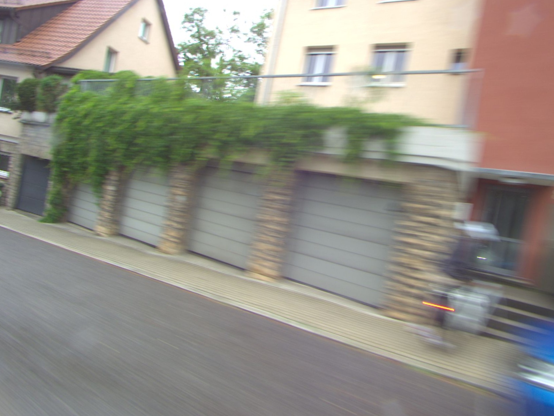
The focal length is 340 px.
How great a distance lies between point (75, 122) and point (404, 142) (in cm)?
980

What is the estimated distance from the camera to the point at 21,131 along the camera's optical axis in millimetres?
14632

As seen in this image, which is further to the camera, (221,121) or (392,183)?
(221,121)

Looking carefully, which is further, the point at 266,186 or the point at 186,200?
the point at 186,200

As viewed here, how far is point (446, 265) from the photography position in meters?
4.41

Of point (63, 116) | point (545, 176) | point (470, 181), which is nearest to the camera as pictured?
point (470, 181)

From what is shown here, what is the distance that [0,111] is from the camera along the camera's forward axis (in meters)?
14.0

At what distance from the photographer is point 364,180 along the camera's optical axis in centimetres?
629

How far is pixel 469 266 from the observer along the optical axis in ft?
14.1

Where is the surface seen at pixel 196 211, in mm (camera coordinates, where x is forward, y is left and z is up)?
(8717, 1979, -92)

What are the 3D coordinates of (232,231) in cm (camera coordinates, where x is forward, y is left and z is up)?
(800, 101, -52)

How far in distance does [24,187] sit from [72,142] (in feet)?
14.4

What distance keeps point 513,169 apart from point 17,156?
16635 mm

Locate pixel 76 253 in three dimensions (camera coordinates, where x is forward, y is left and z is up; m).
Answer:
(7.86, 4.40, -0.98)

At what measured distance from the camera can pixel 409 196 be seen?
549 cm

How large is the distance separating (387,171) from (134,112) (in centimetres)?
684

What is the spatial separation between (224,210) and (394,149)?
4282mm

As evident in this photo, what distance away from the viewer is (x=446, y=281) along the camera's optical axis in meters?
4.37

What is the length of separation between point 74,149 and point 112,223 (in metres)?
2.70

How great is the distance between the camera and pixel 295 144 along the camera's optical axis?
6509mm

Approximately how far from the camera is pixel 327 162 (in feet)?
21.3

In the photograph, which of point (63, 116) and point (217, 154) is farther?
point (63, 116)

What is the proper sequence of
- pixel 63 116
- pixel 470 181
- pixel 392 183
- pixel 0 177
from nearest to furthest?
pixel 392 183
pixel 470 181
pixel 63 116
pixel 0 177
